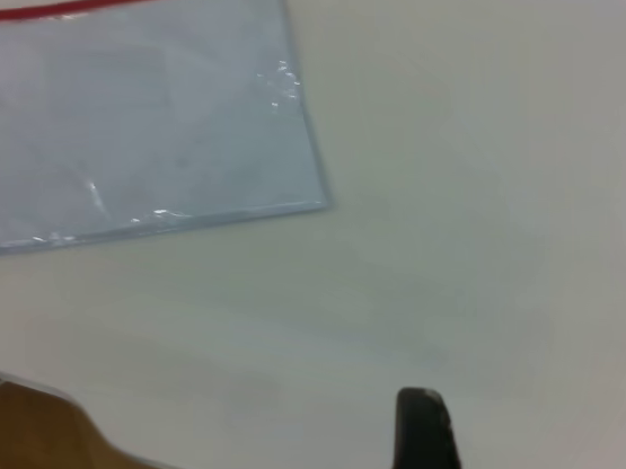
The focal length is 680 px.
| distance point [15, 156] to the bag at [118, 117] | 3.3 inches |
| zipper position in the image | [118, 1] |
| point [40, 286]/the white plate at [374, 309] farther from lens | can't see any white plate |
